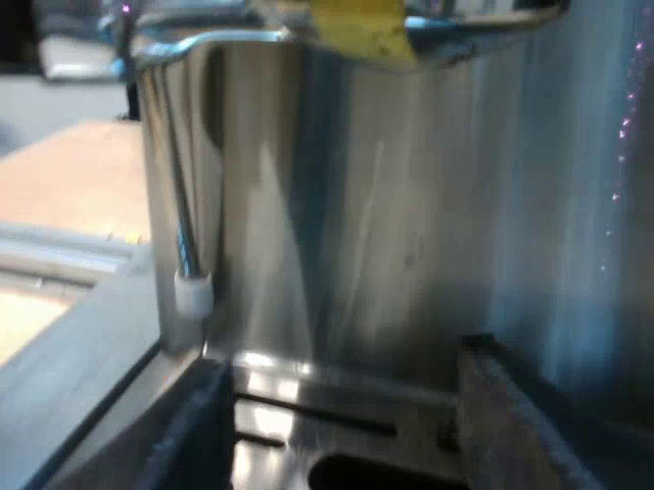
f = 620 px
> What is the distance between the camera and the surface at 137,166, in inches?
Roughly 22.1 in
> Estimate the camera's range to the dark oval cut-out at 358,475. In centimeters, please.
Roughly 19.2 cm
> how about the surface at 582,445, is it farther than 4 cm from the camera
Yep
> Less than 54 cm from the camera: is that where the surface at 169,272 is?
Yep
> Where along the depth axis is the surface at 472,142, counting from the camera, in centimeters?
Roughly 18.0 cm
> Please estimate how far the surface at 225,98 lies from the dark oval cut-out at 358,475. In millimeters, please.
Roughly 125 mm
